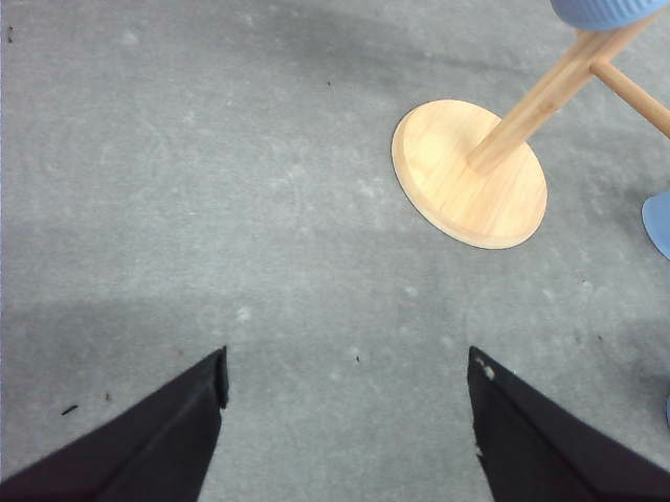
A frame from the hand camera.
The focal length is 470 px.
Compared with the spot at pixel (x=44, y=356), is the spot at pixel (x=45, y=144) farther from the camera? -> Yes.
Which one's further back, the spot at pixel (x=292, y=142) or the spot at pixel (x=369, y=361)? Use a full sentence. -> Measured from the camera, the farther of the spot at pixel (x=292, y=142) and the spot at pixel (x=369, y=361) is the spot at pixel (x=292, y=142).
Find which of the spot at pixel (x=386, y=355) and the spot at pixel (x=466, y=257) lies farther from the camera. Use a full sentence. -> For the spot at pixel (x=386, y=355) versus the spot at pixel (x=466, y=257), the deeper object is the spot at pixel (x=466, y=257).
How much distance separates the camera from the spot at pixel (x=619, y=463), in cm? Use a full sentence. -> The distance from the camera to the spot at pixel (x=619, y=463) is 8 centimeters.
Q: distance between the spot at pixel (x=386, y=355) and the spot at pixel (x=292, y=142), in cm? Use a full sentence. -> From the spot at pixel (x=386, y=355) to the spot at pixel (x=292, y=142) it is 18 centimeters.
